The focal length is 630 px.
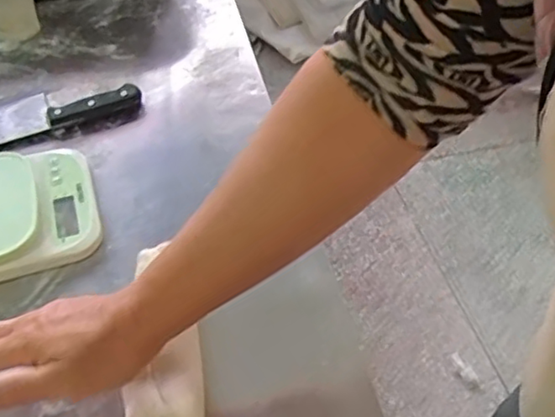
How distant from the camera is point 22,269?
1.907 ft

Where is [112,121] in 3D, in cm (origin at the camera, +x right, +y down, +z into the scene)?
(-19.2, -10.1, 71.7)

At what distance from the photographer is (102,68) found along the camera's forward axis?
2.590ft

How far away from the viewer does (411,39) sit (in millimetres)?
315

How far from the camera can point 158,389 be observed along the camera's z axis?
0.476 metres

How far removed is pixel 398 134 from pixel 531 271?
49.69 inches

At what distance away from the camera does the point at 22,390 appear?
398mm

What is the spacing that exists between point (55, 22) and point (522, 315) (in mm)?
1144

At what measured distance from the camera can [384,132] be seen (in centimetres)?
36.4

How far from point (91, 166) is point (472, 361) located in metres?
0.998

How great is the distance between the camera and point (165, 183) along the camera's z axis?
660mm

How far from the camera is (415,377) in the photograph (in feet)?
4.427

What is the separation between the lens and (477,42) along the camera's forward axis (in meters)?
0.299

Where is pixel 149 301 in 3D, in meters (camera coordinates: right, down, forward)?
(-0.082, 0.059, 0.405)

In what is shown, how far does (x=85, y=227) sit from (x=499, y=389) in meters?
1.020

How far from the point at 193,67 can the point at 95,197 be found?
25.0 centimetres

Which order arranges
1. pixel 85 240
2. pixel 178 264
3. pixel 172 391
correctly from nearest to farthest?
pixel 178 264, pixel 172 391, pixel 85 240

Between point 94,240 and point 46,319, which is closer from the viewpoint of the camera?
point 46,319

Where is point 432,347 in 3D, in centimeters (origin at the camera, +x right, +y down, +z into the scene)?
(32.1, 28.8, 139.2)

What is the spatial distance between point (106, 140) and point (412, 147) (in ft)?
1.392

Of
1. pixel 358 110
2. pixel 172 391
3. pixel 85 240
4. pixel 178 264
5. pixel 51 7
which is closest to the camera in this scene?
pixel 358 110

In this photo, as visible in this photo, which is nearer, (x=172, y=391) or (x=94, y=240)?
(x=172, y=391)

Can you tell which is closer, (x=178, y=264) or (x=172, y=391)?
(x=178, y=264)
